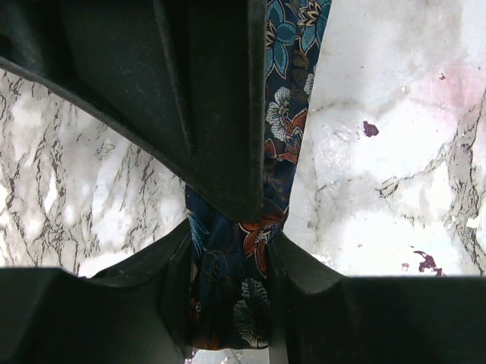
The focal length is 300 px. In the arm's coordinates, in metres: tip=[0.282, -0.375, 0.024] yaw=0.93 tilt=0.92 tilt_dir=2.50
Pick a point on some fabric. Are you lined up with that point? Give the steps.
Fabric: at (228, 291)
Going straight down, the gripper lands at: (232, 223)
Gap right in the picture: about 0.000 m
Gap up in the picture: about -0.022 m
Picture right, in the arm's axes = (cos(yaw), sin(yaw)) = (cos(0.93), sin(0.93)) = (0.598, 0.802)
Picture up, in the arm's axes = (-sin(yaw), cos(yaw)) = (-0.802, 0.598)
Move = gap right * picture right + gap up * picture up = 0.000 * (0.598, 0.802) + (-0.022) * (-0.802, 0.598) = (0.018, -0.013) m
Goal = tip + move = (0.282, -0.375) + (0.018, -0.013) = (0.300, -0.388) m
Length of the move = sqrt(0.018^2 + (-0.013)^2) = 0.022 m
Lined up (within 0.02 m)? 0.022 >= 0.02, so no
